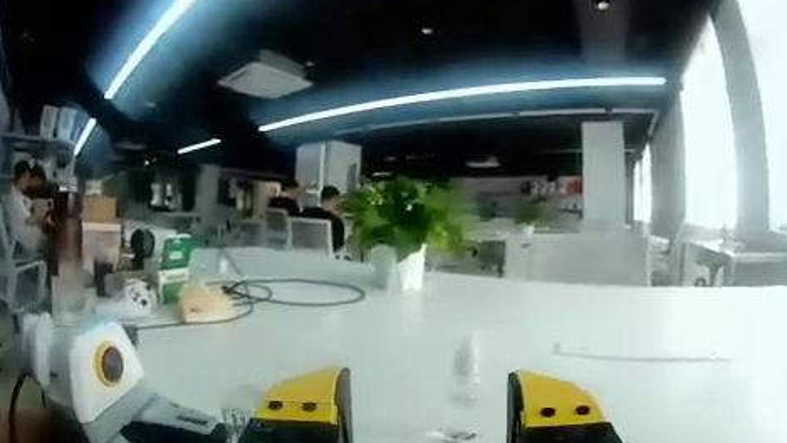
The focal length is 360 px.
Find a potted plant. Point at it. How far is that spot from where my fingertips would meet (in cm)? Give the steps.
Where the fingertips would meet: at (472, 351), depth ≈ 12.8 cm
Potted plant: at (401, 217), depth ≈ 90.3 cm
Forward = object depth - fingertip depth = 90.3 - 12.8 = 77.5 cm
Right of the fingertips ≈ -11.5 cm
Down from the fingertips ≈ -2.6 cm
Distance = √(forward² + right² + down²) = √(77.5² + (-11.5)² + (-2.6)²) = 78.4 cm
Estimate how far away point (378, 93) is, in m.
4.24
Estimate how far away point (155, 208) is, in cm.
432.1
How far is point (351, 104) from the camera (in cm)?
433.1
